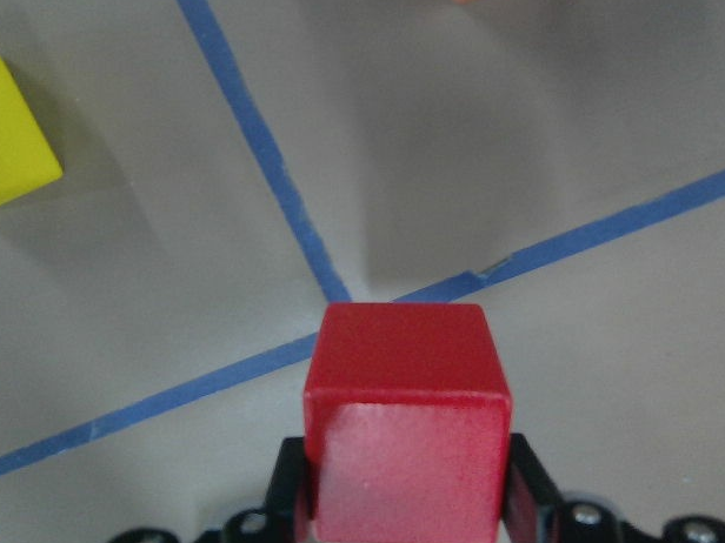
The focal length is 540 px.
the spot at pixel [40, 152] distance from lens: 20cm
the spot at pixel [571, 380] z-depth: 23cm
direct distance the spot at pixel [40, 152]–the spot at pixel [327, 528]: 17cm
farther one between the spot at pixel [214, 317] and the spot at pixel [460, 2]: the spot at pixel [214, 317]
